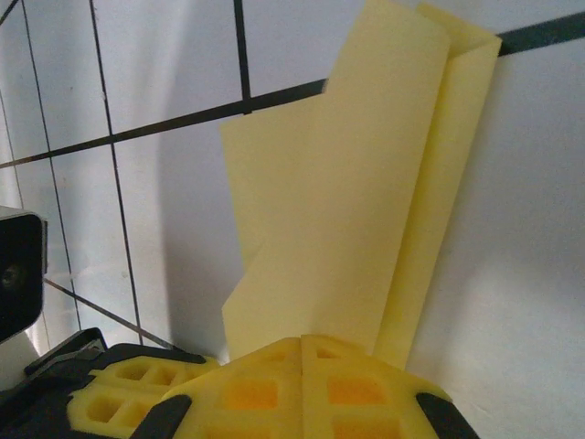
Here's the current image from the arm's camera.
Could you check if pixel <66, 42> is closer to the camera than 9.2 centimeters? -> No.
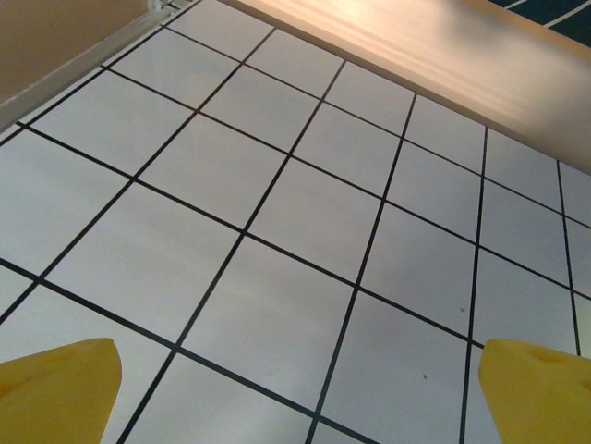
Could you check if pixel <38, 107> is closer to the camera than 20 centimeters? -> No.
